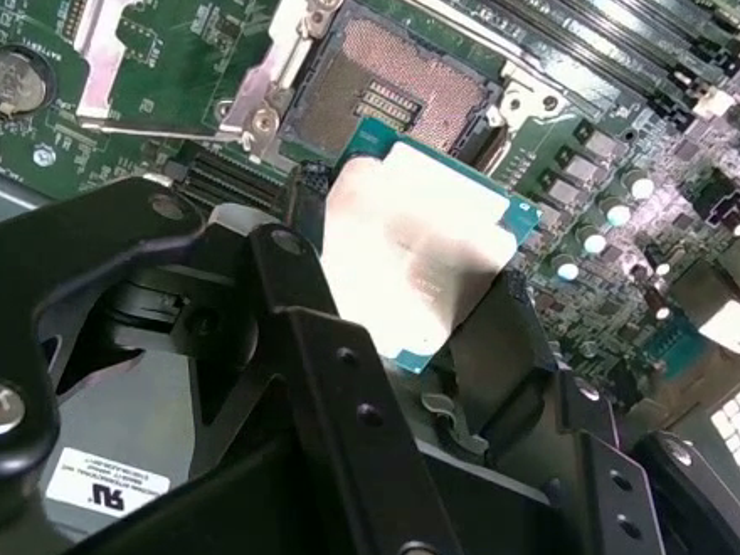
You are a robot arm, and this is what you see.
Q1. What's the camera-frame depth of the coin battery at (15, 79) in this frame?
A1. 8.5 inches.

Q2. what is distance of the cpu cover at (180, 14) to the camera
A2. 8.3 inches.

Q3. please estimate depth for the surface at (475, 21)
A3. 8.3 inches.

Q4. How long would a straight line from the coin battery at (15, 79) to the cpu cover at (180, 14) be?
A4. 2.3 inches.

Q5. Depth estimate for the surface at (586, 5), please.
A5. 8.2 inches.

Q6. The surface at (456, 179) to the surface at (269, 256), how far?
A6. 2.1 inches.

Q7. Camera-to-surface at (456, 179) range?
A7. 5.7 inches.

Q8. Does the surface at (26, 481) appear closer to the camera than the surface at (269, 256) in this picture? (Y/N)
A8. Y.

